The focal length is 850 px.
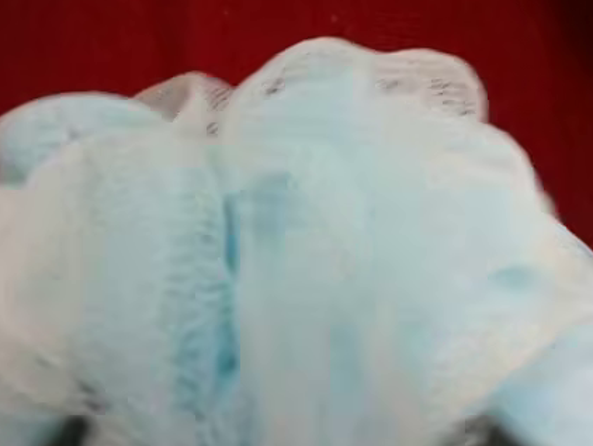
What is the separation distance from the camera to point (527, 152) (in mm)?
232

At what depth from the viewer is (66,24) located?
0.227 m

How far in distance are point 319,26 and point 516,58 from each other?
0.053 metres

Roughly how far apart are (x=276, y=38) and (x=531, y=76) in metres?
0.069

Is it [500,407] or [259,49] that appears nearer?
[500,407]

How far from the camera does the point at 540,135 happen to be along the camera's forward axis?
23.3 cm

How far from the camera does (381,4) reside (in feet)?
0.767

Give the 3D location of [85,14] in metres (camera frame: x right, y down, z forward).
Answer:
(-0.057, -0.056, 0.227)

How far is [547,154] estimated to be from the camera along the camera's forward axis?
232 mm

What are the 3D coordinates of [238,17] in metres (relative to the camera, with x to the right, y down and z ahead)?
(-0.016, -0.055, 0.230)

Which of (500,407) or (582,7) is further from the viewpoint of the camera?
(582,7)

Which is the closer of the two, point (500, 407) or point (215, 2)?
point (500, 407)

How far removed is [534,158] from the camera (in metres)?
0.232

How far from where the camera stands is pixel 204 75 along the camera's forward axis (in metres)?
0.226

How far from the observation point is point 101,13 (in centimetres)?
22.8

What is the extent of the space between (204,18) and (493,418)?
6.28 inches
